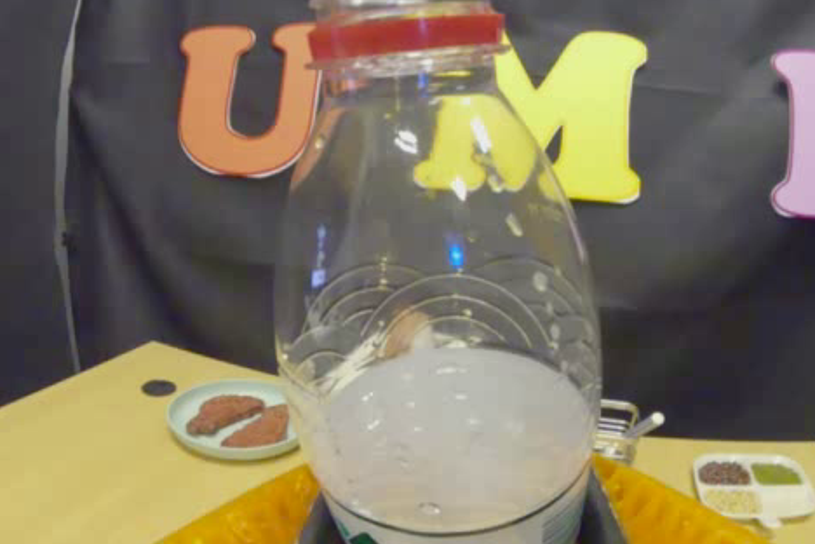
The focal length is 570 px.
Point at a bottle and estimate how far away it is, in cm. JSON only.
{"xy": [431, 278], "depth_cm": 8.8}
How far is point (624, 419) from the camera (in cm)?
65.4
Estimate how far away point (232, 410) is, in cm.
72.2
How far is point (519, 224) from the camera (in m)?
0.09
